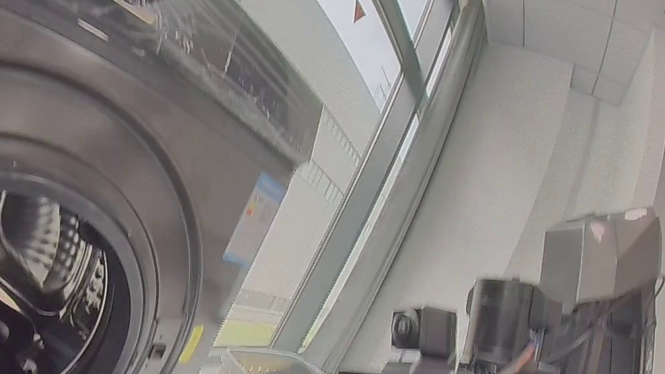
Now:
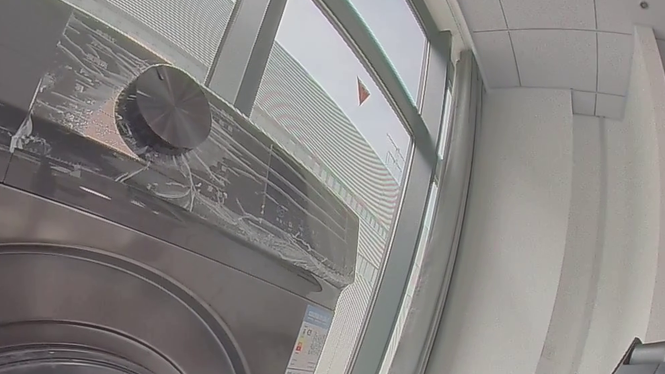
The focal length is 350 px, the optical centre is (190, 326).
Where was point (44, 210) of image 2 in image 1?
[24, 31]
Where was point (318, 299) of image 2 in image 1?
[272, 169]
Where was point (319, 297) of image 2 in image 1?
[273, 167]
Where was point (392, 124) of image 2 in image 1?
[384, 51]
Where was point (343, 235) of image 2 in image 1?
[302, 112]
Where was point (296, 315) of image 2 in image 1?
[249, 178]
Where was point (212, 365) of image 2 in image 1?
[164, 209]
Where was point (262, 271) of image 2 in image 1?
[220, 127]
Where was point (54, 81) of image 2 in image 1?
out of view
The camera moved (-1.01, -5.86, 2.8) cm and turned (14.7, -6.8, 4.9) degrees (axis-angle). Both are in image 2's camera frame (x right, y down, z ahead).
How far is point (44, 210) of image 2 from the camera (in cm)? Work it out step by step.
In image 1: (24, 31)
Lens distortion: too large to triangulate
Depth ≈ 18.2 cm
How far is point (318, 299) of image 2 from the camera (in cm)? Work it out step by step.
In image 1: (272, 169)
Lens distortion: too large to triangulate
Depth ≈ 36.7 cm
